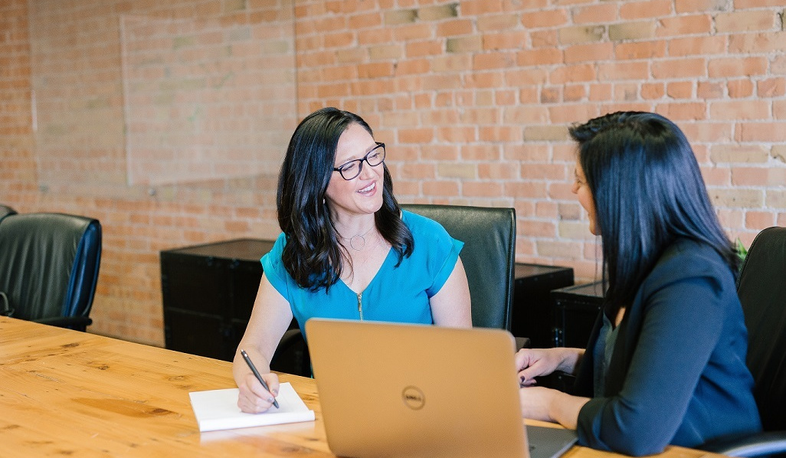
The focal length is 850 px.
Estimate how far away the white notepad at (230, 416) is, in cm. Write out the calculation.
Endpoints: (193, 413), (303, 401)
True size ≈ 20.5 cm
Size in pixels = √((303 - 193)² + (413 - 401)²) = 111 px
Depth = focal length × true size / size in pixels = 850 × 20.5 / 111 = 157.0 cm
